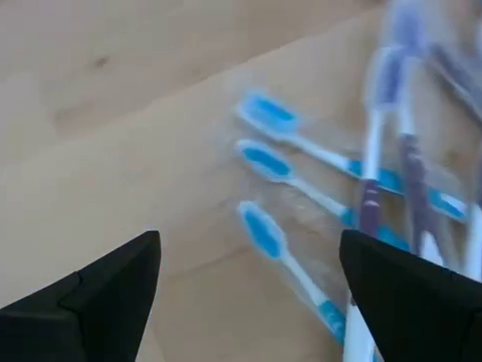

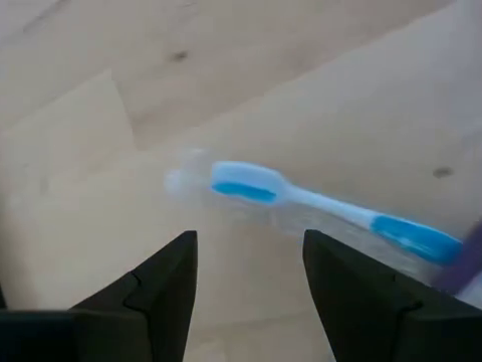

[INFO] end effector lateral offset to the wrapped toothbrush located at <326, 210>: 3.3 centimeters to the right.
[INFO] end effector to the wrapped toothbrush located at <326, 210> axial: 2.3 centimeters.
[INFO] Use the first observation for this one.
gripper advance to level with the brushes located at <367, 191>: 5.4 centimeters.
